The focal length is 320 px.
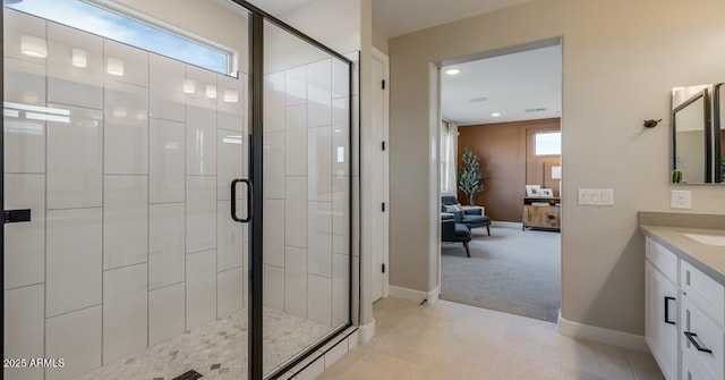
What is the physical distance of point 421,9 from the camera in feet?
8.91

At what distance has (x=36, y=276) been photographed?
5.68 ft

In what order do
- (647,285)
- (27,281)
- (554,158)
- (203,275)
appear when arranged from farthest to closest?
(554,158)
(203,275)
(647,285)
(27,281)

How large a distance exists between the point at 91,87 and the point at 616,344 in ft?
12.5

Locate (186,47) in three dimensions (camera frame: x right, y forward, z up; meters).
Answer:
(-1.29, 2.38, 1.05)

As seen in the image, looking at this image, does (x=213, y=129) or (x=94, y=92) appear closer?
(x=94, y=92)

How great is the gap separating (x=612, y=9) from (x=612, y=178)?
3.92 ft

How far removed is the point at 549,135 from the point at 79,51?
26.8 ft

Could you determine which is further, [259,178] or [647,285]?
[647,285]

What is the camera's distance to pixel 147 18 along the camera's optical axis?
6.89ft

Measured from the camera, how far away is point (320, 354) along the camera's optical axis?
6.61ft

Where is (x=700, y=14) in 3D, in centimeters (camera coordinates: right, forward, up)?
(218, 209, 113)

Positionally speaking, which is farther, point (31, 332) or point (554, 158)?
point (554, 158)

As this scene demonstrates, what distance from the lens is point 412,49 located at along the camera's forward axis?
3.14m

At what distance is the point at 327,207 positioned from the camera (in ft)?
8.09

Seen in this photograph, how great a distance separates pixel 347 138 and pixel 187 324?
1.83 metres

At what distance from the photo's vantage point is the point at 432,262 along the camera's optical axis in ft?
10.2

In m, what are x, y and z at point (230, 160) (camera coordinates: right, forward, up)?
(-1.06, 2.61, 0.24)

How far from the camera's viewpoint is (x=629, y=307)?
89.2 inches

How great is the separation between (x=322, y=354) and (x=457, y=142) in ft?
24.2

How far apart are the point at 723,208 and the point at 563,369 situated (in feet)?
4.69

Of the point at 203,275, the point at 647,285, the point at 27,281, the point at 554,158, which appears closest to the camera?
the point at 27,281

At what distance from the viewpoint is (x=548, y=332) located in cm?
247
